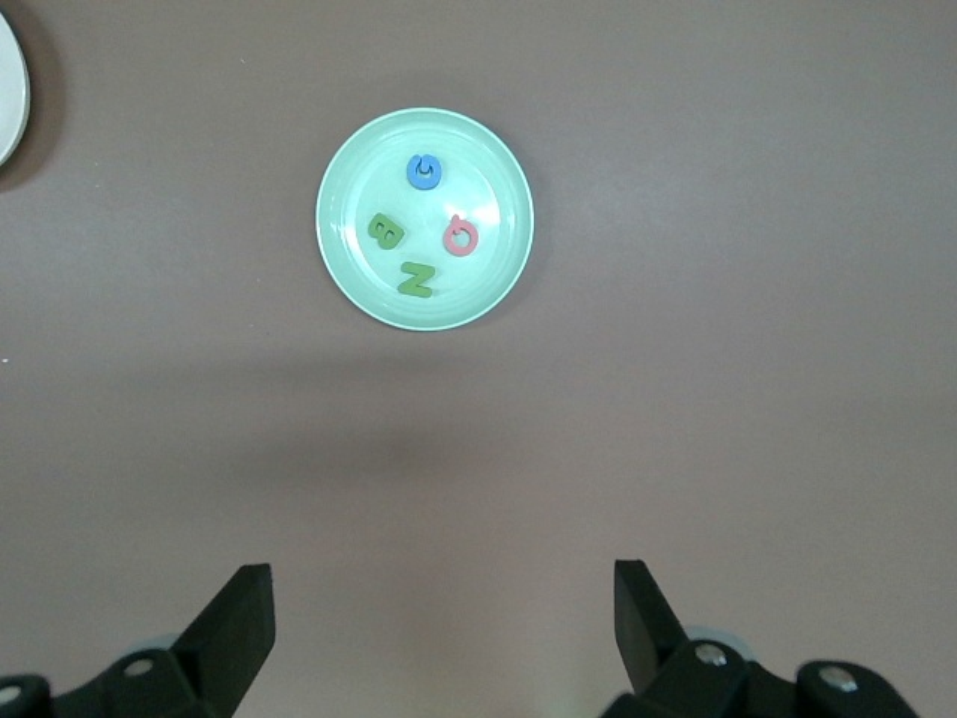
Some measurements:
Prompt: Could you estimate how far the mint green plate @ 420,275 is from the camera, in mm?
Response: 550 mm

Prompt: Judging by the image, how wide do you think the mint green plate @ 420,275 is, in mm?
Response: 199 mm

